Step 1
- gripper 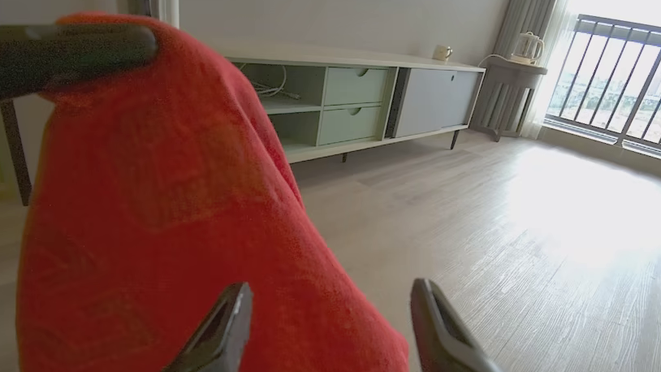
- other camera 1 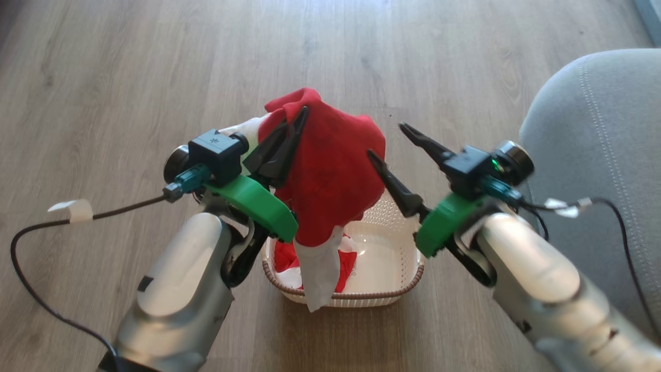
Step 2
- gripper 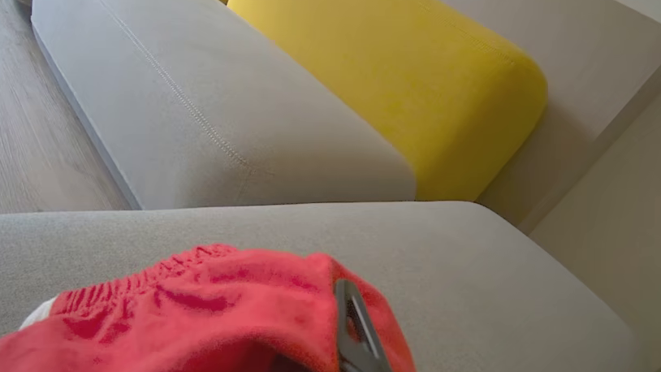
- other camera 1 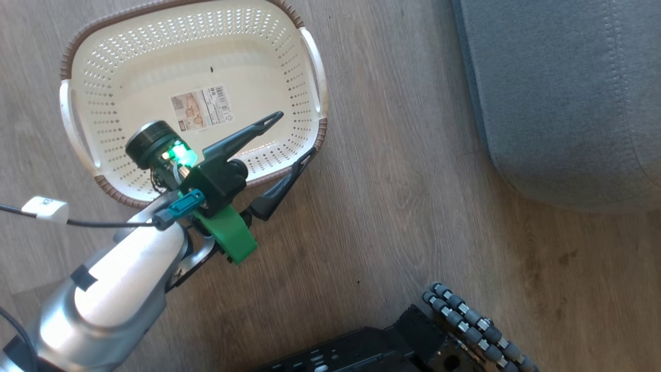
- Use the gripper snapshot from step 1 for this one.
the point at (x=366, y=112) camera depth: 1.79 metres
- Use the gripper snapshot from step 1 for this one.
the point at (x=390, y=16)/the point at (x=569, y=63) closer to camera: The point at (x=390, y=16)
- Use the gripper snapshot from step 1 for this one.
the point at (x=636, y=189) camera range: 2.52 metres
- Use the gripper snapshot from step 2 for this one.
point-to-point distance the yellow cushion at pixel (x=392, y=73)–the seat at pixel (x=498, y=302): 0.71 metres
